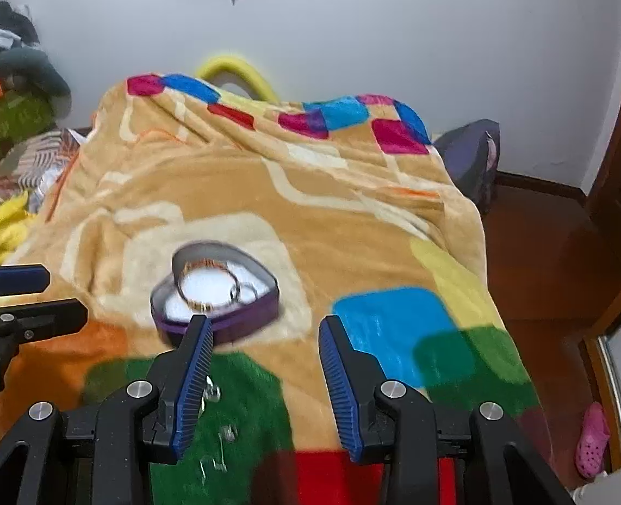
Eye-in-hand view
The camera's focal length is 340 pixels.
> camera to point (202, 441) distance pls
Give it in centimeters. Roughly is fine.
Approximately 18 cm
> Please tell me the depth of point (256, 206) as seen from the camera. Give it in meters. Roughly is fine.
Approximately 0.37 m
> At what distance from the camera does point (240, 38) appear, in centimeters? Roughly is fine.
Approximately 118 cm
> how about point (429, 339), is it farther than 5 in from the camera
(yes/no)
Yes
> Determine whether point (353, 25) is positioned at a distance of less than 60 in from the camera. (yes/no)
Yes
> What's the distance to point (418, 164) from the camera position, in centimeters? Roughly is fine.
Approximately 62 cm
